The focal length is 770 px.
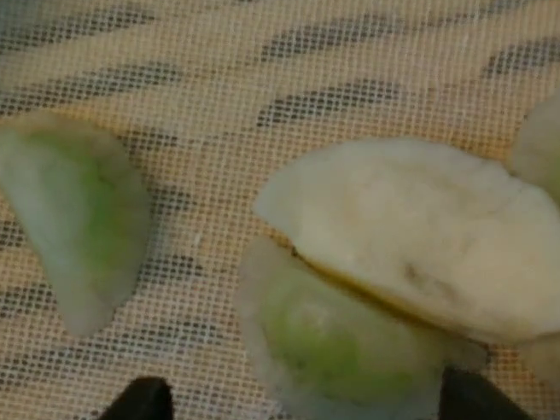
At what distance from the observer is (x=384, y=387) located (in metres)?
0.14

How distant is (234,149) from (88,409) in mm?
58

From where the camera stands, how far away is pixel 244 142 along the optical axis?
0.15 meters

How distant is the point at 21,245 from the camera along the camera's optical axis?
15.4 centimetres

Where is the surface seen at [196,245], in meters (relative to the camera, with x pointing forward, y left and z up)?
(0.152, 0.016, -0.007)

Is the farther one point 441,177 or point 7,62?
point 7,62

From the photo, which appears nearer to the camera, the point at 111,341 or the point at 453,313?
the point at 453,313

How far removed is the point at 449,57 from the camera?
154mm

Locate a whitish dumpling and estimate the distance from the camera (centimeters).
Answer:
(433, 238), 13.0 centimeters

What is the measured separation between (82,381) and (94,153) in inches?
1.73

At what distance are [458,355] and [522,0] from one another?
7.1 centimetres

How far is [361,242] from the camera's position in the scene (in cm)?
13.3

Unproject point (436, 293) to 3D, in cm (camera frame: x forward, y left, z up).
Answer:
(12.9, -2.6, -1.4)

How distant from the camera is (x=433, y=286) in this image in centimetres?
12.9

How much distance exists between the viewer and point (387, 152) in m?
0.14

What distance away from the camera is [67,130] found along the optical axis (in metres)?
0.15

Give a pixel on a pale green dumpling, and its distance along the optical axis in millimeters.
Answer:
(330, 346), 133 millimeters

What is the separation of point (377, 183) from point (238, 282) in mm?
34
